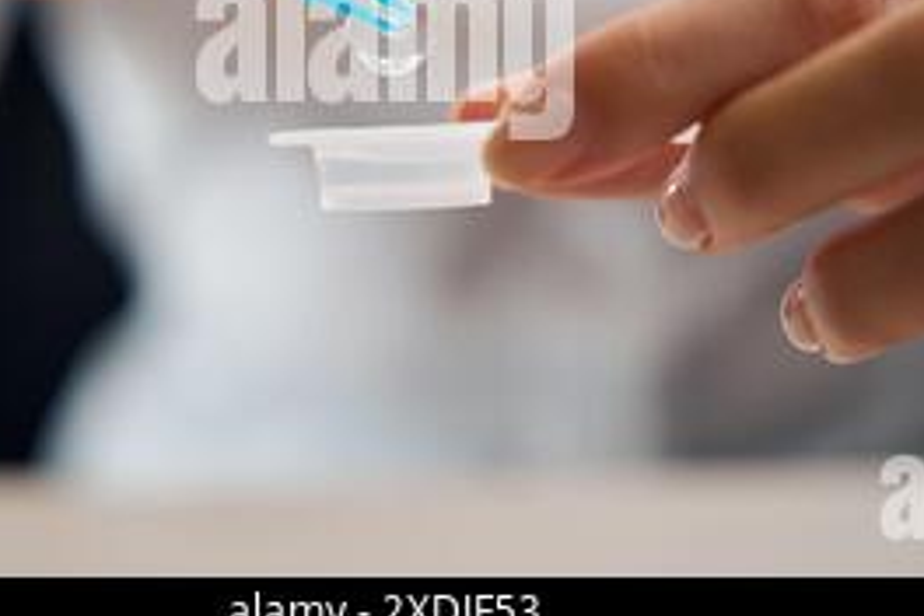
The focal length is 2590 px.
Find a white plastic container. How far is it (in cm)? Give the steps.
Pixel: (397, 166)
Opposite edges: (271, 141), (488, 176)
Size in pixels = √((488 − 271)² + (176 − 141)²) = 220 px
True size ≈ 2.1 cm
Depth = focal length × true size ÷ size in pixels = 2590 × 2.1 ÷ 220 = 24.7 cm
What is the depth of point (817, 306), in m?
0.235
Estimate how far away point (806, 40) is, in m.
0.236
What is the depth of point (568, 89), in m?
0.234
